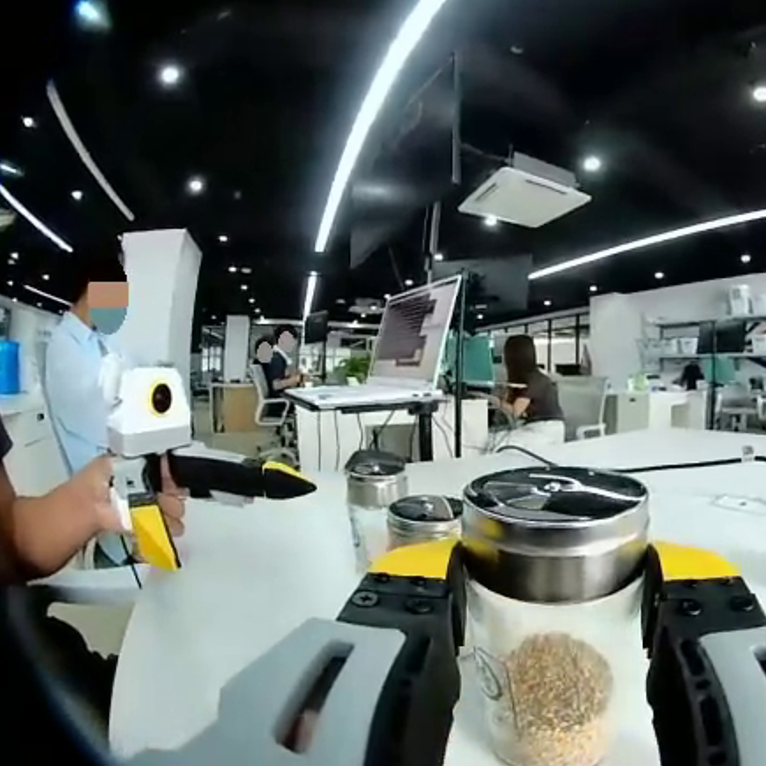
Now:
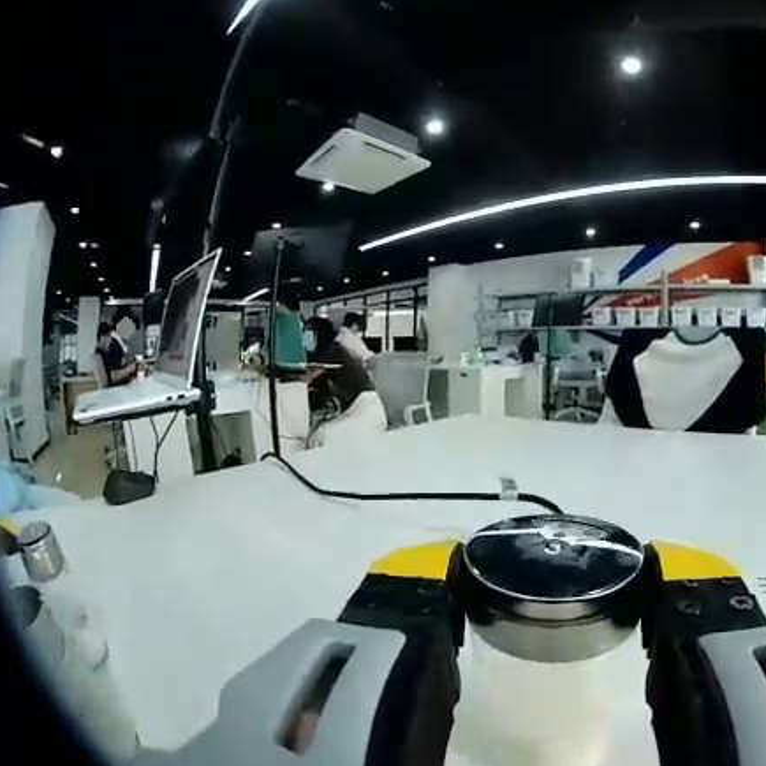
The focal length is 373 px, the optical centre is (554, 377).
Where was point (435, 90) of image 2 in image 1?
[585, 129]
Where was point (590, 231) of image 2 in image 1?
[745, 257]
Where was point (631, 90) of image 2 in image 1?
[762, 113]
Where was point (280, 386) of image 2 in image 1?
[463, 402]
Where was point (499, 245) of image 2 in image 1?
[659, 274]
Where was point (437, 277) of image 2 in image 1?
[599, 306]
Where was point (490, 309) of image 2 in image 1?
[652, 337]
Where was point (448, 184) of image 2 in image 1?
[608, 216]
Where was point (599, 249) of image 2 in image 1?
[755, 274]
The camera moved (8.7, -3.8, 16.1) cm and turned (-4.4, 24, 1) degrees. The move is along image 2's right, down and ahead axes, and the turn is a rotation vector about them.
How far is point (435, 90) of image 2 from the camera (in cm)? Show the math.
Same point in image 1: (585, 129)
Lens distortion: too large to triangulate
Estimated depth ≈ 214.5 cm
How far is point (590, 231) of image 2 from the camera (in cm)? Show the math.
Same point in image 1: (745, 257)
Lens distortion: too large to triangulate
Estimated depth ≈ 516.8 cm
